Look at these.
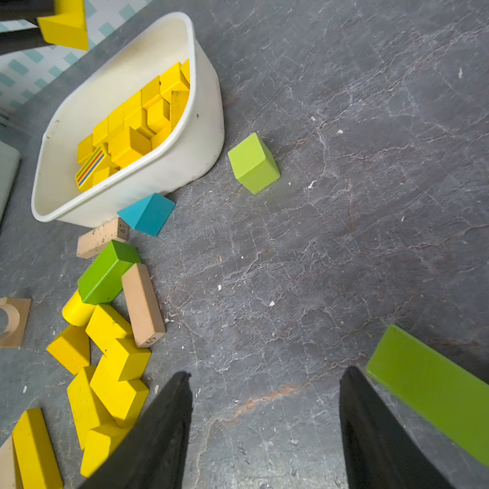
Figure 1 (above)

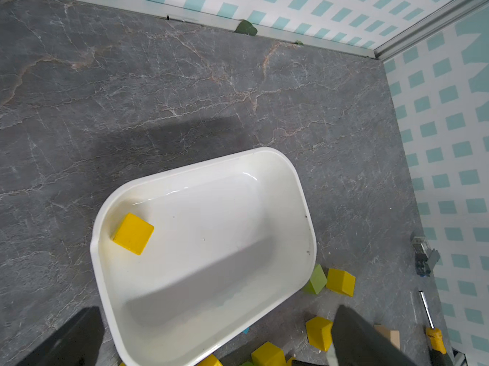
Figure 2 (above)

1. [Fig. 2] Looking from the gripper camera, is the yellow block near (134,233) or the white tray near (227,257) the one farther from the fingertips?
The white tray.
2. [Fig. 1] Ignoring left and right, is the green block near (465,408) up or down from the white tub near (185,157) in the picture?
Down.
